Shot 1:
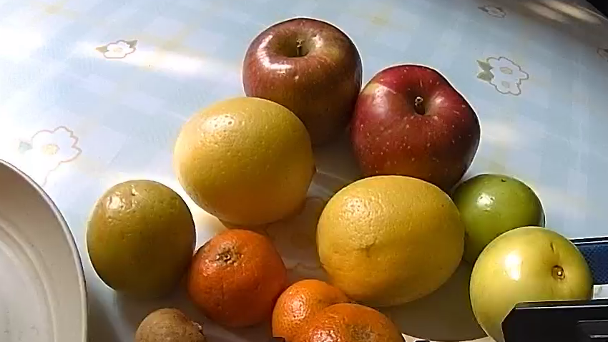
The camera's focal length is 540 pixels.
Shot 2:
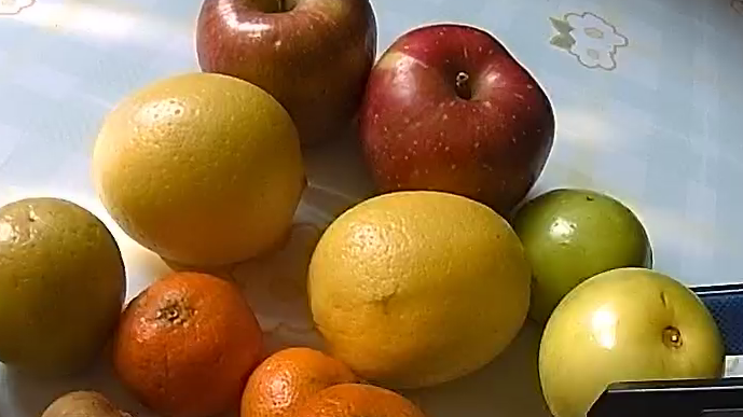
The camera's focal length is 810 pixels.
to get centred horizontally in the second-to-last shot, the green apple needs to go left.
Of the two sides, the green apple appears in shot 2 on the right.
